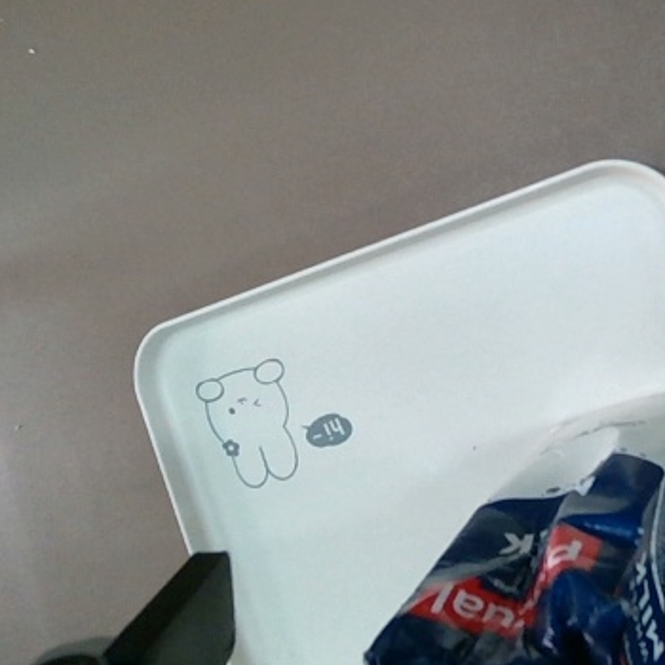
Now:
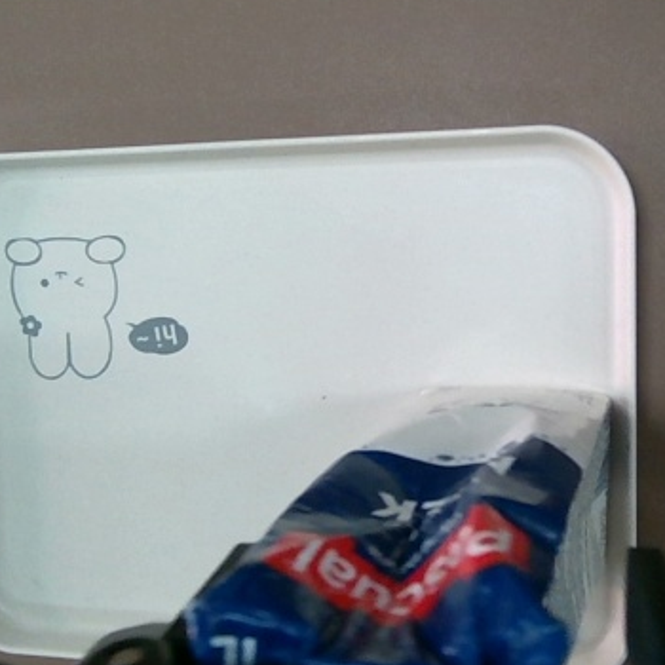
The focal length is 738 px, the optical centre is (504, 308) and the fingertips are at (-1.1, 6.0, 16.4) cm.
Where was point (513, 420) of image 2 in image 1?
[603, 442]
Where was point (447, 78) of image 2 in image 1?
[497, 147]
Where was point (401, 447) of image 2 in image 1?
[519, 491]
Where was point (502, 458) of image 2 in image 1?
[586, 480]
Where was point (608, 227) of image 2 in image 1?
out of view
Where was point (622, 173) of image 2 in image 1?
out of view
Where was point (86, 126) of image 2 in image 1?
[227, 277]
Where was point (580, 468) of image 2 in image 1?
[662, 467]
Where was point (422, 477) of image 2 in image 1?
[537, 512]
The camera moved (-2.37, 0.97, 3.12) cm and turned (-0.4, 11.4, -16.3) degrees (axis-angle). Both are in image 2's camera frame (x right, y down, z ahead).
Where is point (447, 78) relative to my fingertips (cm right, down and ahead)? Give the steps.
In image 1: (497, 147)
Lens distortion: small
Corrected for the turn = (497, 147) rotated by (0.4, -11.4, 16.3) degrees = (397, 123)
Disparity in x = 397 - 447 = -50 px
Pixels from centre = 397 - 504 = -107 px
Depth = (focal length · move right - pixels from centre · move ahead) / disparity = (738 · (-2.37) - (-107) · 3.12) / (-50) = (-1749.06 - (-333.84)) / (-50) = -1415.22 / (-50) = 28.3 cm
Right of the camera = (x - centre x) · depth / focal length = (447 - 504) · 28.3 / 738 = -2.2 cm
Down from the camera = (y - centre y) · depth / focal length = (78 - 308) · 28.3 / 738 = -8.8 cm
Offset = (right, down, depth) - fingertips = (-2.2, -8.8, 28.3) - (-1.1, 6.0, 16.4) = (-1.1, -14.8, 11.9) cm
Between the fingers? no
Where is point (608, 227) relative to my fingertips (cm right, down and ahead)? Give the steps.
In image 1: out of view, so can't triangulate
Depth ≈ 27.9 cm
Right of the camera = (x - centre x) · depth / focal length = (608 - 504) · 27.9 / 738 = 3.9 cm
Down from the camera = (y - centre y) · depth / focal length = (227 - 308) · 27.9 / 738 = -3.1 cm
Offset = (right, down, depth) - fingertips = (3.9, -3.1, 27.9) - (-1.1, 6.0, 16.4) = (5.0, -9.1, 11.5) cm
Between the fingers? no
